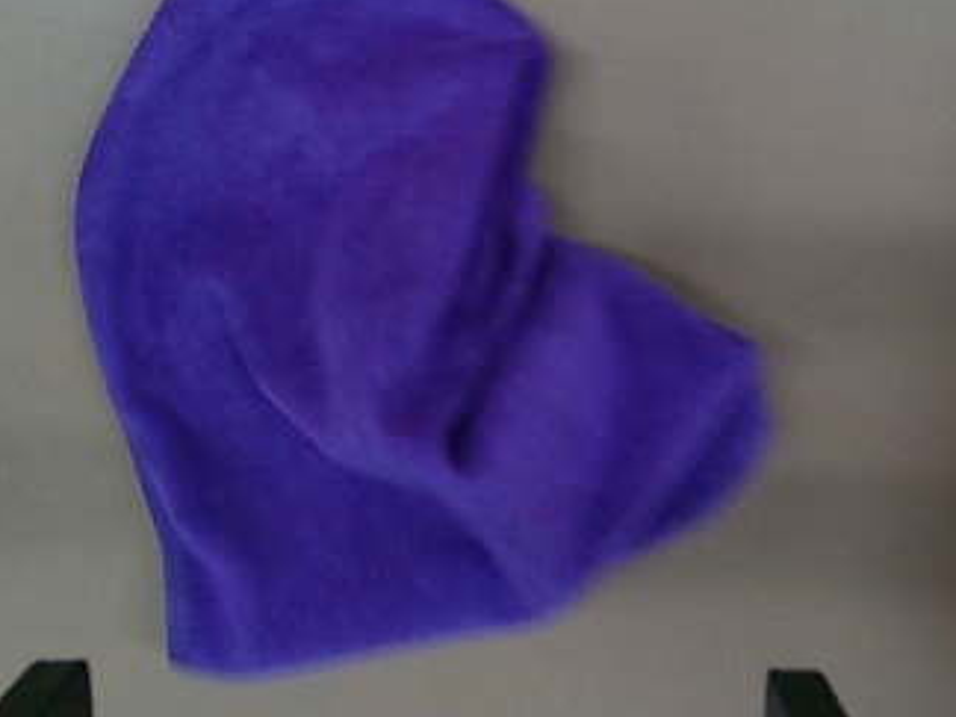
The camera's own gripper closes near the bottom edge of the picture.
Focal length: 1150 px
Which way, up or down in the wrist camera picture, should the jaws move so they point straight at the cloth at 405,405?
Up.
The cloth at 405,405: left or right of the hand?
Left.
Along the gripper's forward direction, how far do the fingertips have left to the cloth at 405,405?
Roughly 11.7cm.
